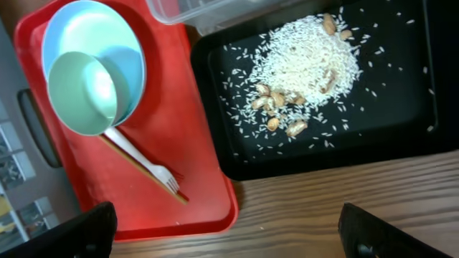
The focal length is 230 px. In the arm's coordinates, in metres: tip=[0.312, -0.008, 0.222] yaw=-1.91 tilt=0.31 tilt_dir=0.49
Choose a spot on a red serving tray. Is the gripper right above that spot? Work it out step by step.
Red serving tray: pixel (166, 130)
Spot straight below the gripper: (267, 118)
Offset right in the image ≈ -0.153 m
Offset up in the image ≈ -0.026 m
Image right, in the arm's axes = (cos(yaw), sin(yaw)) = (cos(-1.91), sin(-1.91)) = (-0.333, -0.943)
Image up, in the arm's axes = (-sin(yaw), cos(yaw)) = (0.943, -0.333)
Move = offset right × image right + offset up × image up = -0.153 × (-0.333, -0.943) + (-0.026) × (0.943, -0.333) = (0.026, 0.153) m
Target = tip + move = (0.312, -0.008) + (0.026, 0.153) = (0.338, 0.145) m
Distance to move = √(0.026² + 0.153²) = 0.155 m
Lined up (within 0.02 m)? 0.155 ≥ 0.02, so no
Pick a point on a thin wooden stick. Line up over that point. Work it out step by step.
Thin wooden stick: pixel (139, 167)
Spot straight below the gripper: (267, 118)
Offset right in the image ≈ -0.204 m
Offset up in the image ≈ -0.092 m
Image right, in the arm's axes = (cos(yaw), sin(yaw)) = (cos(-1.91), sin(-1.91)) = (-0.333, -0.943)
Image up, in the arm's axes = (-sin(yaw), cos(yaw)) = (0.943, -0.333)
Move = offset right × image right + offset up × image up = -0.204 × (-0.333, -0.943) + (-0.092) × (0.943, -0.333) = (-0.019, 0.223) m
Target = tip + move = (0.312, -0.008) + (-0.019, 0.223) = (0.293, 0.215) m
Distance to move = √((-0.019)² + 0.223²) = 0.224 m
Already lined up (within 0.02 m)? 0.224 ≥ 0.02, so no
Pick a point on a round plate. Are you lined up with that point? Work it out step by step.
Round plate: pixel (88, 29)
Spot straight below the gripper: (267, 118)
Offset right in the image ≈ -0.270 m
Offset up in the image ≈ 0.122 m
Image right, in the arm's axes = (cos(yaw), sin(yaw)) = (cos(-1.91), sin(-1.91)) = (-0.333, -0.943)
Image up, in the arm's axes = (-sin(yaw), cos(yaw)) = (0.943, -0.333)
Move = offset right × image right + offset up × image up = -0.270 × (-0.333, -0.943) + 0.122 × (0.943, -0.333) = (0.205, 0.214) m
Target = tip + move = (0.312, -0.008) + (0.205, 0.214) = (0.517, 0.206) m
Distance to move = √(0.205² + 0.214²) = 0.296 m
Lined up (within 0.02 m)? 0.296 ≥ 0.02, so no
